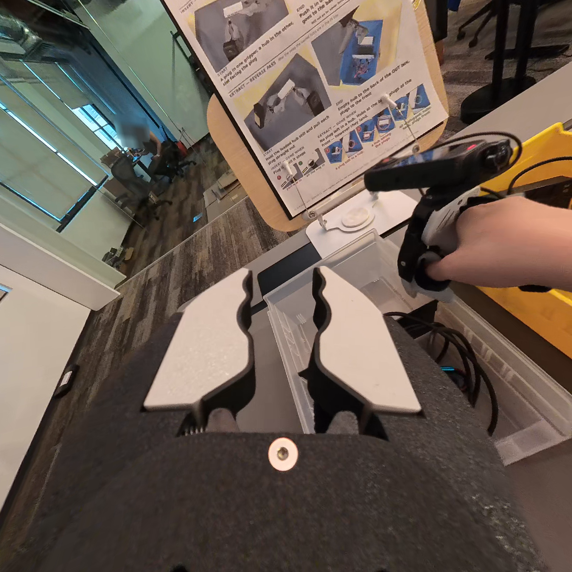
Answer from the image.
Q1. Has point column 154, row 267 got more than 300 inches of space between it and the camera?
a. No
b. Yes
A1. a.

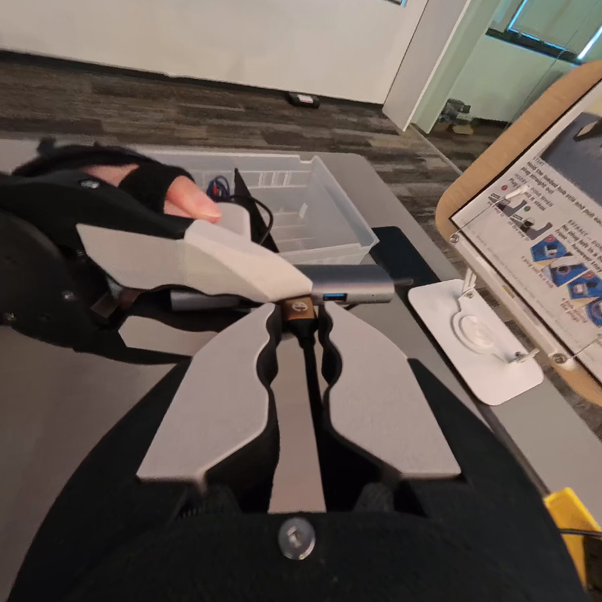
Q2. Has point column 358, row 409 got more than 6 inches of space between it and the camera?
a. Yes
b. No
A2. b.

